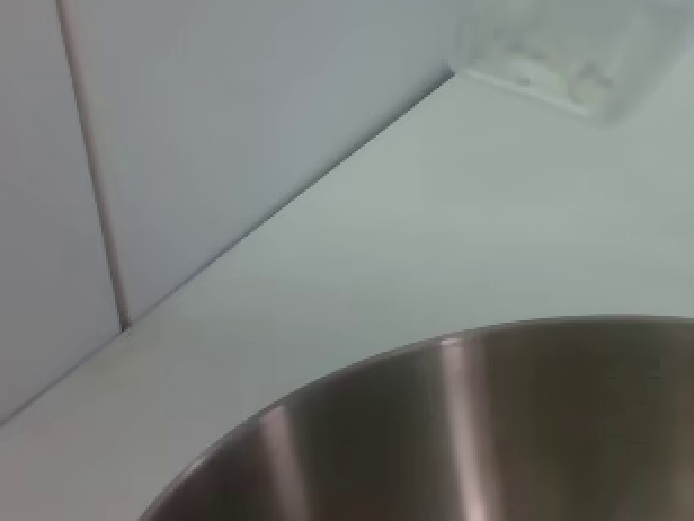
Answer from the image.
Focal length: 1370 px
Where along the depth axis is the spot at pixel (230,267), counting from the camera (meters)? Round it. 0.63
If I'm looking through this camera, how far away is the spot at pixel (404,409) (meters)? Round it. 0.38
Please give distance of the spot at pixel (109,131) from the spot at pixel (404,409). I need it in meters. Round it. 0.23
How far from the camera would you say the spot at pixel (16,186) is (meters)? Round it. 0.52
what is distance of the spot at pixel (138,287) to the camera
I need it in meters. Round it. 0.60
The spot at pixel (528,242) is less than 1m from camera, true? yes
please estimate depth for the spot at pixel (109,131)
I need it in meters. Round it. 0.56
